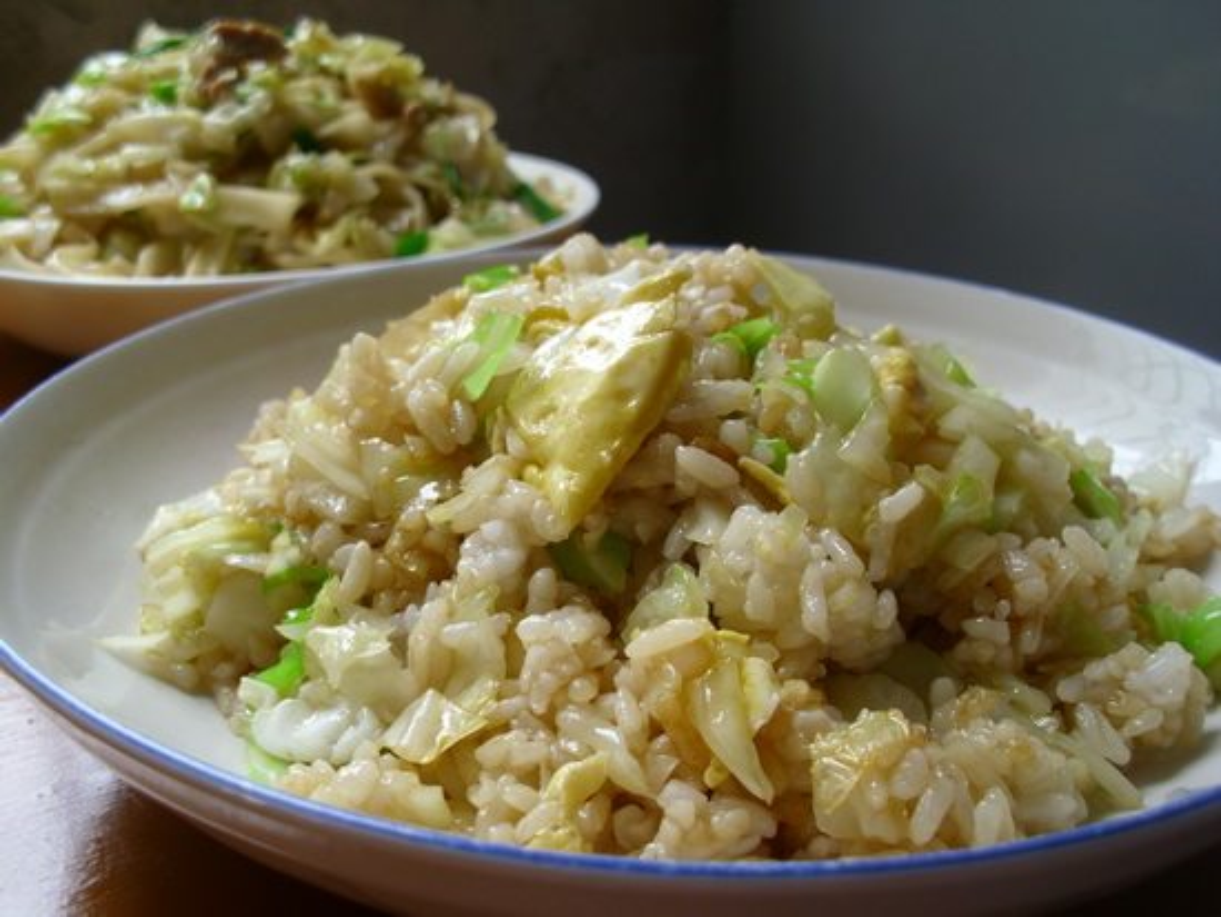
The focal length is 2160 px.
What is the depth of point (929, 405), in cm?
34.3
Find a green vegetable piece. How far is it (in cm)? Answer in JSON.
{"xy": [798, 298], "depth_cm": 37.0}
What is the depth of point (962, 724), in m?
0.315
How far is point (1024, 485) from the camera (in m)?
0.348
